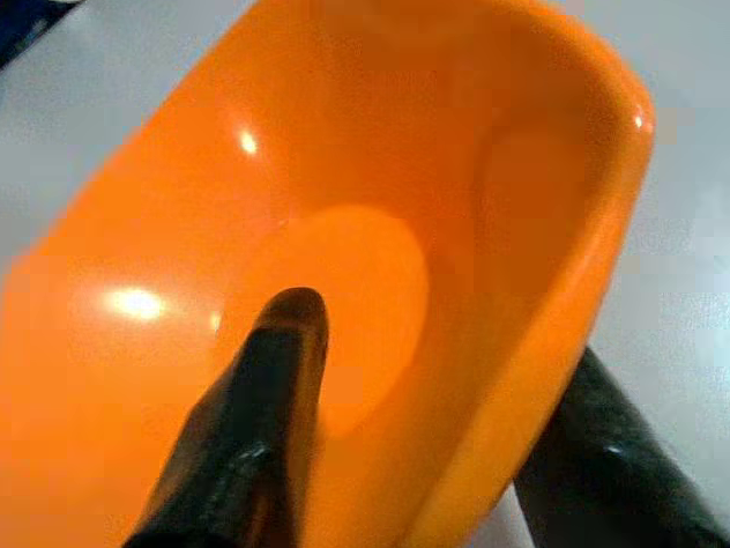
Looking through the camera, the spot at [680, 345] is about 4.4 inches away.
In this image, the depth of the spot at [194, 421] is roughly 2.6 inches.
The camera sees the spot at [687, 303] at a depth of 4.5 inches.
The segment joining the spot at [97, 282] and the spot at [194, 421] has a length of 5.6 inches.
Along the camera's viewing axis, the spot at [97, 282] is 7.1 inches out.
